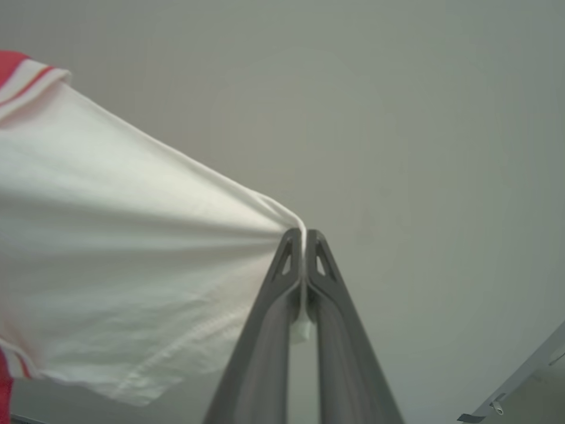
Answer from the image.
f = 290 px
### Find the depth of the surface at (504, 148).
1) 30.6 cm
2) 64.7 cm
1) 30.6 cm

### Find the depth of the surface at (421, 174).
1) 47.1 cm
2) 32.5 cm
2) 32.5 cm

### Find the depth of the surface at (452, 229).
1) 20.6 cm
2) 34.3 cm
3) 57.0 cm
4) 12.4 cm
2) 34.3 cm

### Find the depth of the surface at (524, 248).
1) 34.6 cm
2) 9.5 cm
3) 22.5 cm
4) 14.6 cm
1) 34.6 cm

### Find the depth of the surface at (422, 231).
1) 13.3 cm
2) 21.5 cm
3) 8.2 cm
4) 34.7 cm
4) 34.7 cm

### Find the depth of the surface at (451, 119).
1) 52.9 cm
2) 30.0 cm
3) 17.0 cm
2) 30.0 cm

